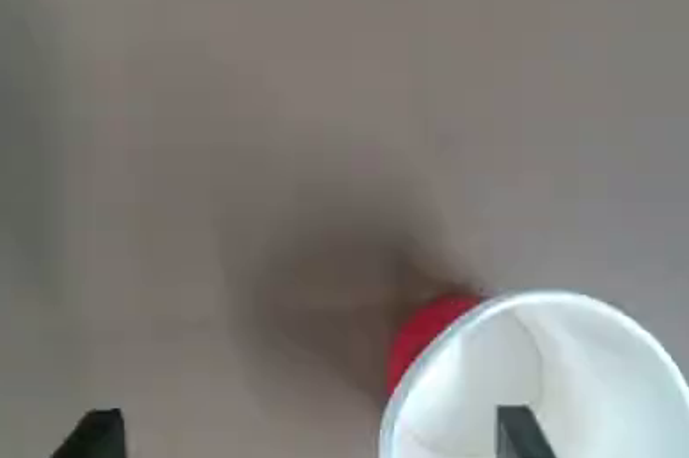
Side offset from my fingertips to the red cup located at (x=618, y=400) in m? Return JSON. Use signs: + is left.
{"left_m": -0.083}
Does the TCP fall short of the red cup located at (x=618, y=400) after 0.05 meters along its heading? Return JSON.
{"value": false}
